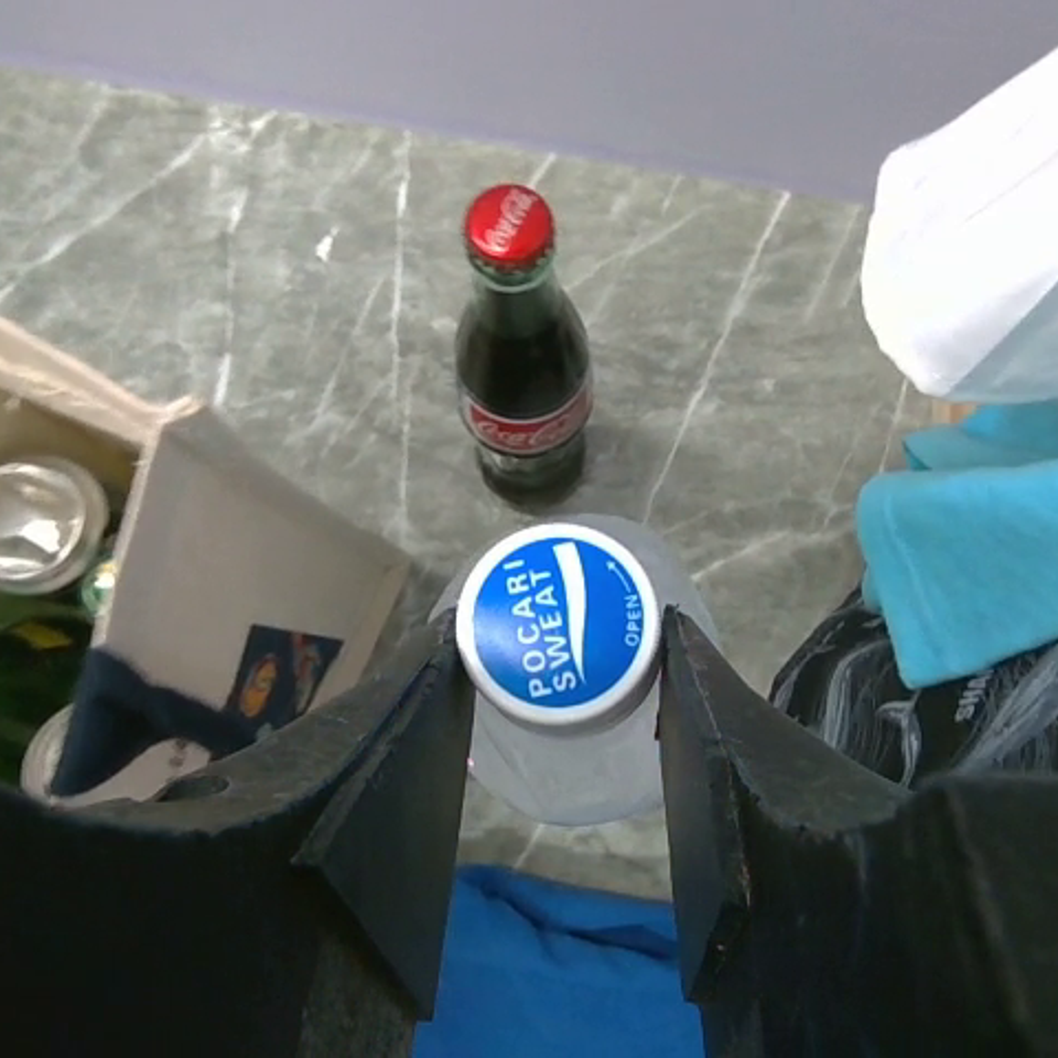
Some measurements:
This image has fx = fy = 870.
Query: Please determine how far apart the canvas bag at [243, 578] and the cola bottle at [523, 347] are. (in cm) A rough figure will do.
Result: roughly 12 centimeters
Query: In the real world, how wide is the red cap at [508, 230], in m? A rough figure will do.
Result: Probably around 0.03 meters.
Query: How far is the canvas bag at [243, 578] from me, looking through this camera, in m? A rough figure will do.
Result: It's about 0.29 meters away.
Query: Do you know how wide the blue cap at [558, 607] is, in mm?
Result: Looks like 29 millimeters.
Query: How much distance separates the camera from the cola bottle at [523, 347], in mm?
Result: Approximately 310 millimeters.
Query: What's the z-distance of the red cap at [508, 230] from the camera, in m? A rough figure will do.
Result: I'd estimate 0.26 meters.
